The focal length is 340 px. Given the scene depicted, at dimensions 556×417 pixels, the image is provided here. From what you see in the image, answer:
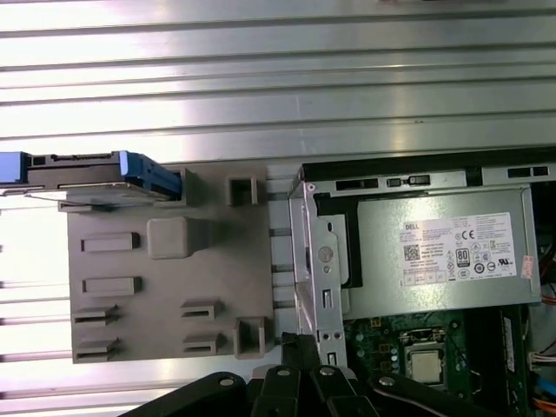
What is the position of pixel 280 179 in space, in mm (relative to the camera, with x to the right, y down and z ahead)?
(2, -37, 382)

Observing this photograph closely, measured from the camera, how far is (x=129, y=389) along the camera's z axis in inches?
14.51

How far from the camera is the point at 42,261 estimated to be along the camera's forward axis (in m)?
0.373

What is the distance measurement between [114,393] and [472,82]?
52.9 cm

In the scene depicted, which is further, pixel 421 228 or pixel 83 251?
pixel 83 251

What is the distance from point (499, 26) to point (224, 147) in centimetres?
34.7

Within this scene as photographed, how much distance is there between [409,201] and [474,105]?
0.246m

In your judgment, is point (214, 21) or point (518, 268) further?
point (214, 21)

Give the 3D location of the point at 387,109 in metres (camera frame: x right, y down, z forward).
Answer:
(0.124, -0.118, 0.388)

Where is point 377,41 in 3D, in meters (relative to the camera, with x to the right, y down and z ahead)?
(0.113, -0.196, 0.390)

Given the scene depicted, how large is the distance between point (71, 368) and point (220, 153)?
0.934 feet

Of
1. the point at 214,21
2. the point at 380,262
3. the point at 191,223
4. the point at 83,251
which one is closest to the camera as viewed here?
the point at 380,262

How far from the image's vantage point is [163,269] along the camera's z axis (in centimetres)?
36.8

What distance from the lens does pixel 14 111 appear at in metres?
0.378

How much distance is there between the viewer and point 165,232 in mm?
234

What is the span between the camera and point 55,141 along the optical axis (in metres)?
0.378

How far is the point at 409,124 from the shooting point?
38.8cm

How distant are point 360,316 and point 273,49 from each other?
1.008 feet

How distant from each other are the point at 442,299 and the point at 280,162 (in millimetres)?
222

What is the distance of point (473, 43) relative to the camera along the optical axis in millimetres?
393

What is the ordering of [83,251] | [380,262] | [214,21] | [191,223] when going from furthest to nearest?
[214,21], [83,251], [191,223], [380,262]

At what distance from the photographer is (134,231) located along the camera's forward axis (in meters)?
0.368

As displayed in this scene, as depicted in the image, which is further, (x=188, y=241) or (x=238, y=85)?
(x=238, y=85)
